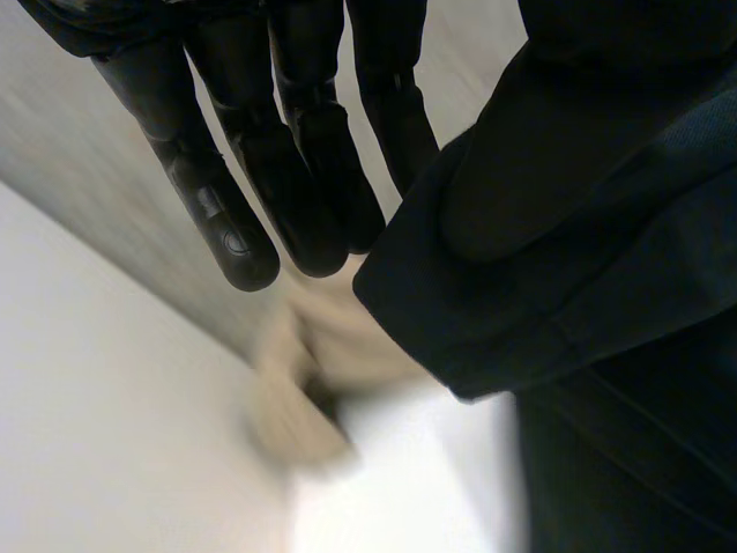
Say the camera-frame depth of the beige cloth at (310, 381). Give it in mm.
491 mm.
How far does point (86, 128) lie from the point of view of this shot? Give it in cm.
63 cm.
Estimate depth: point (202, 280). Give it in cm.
71 cm.
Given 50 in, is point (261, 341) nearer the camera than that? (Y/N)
Y.
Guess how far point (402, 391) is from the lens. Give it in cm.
48 cm.
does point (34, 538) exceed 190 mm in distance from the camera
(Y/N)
Y.
